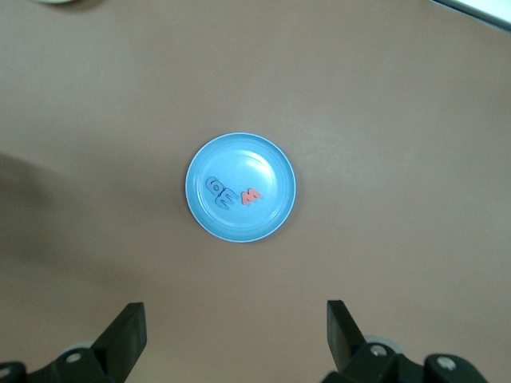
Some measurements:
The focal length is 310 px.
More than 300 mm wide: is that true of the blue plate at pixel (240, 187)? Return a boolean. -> false
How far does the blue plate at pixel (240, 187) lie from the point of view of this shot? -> around 56.8 cm
